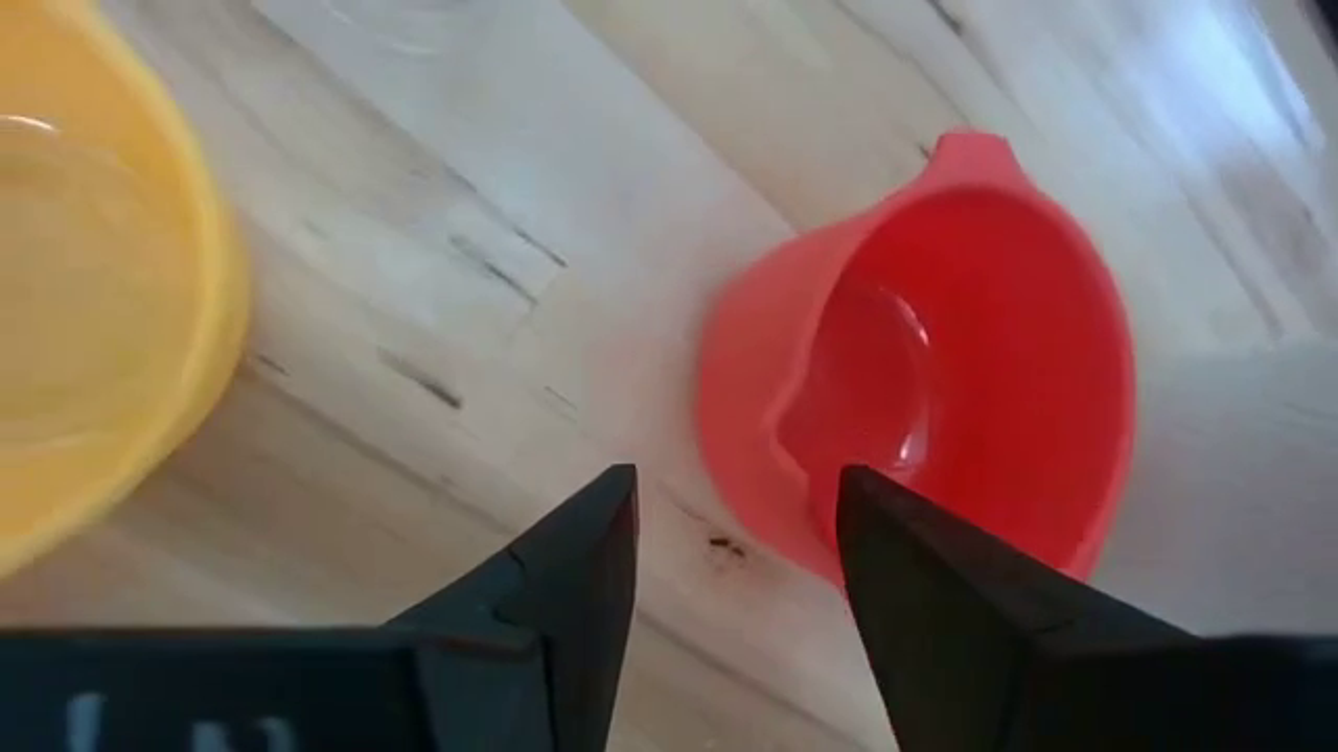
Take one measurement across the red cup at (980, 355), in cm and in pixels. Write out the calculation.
Actual size ≈ 9.2 cm
Edges: (702, 363), (1132, 352)
Apparent size = √((1132 - 702)² + (363 - 352)²) = 430 px
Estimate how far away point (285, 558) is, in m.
0.125
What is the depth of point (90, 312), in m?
0.112
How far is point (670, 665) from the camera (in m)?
0.158
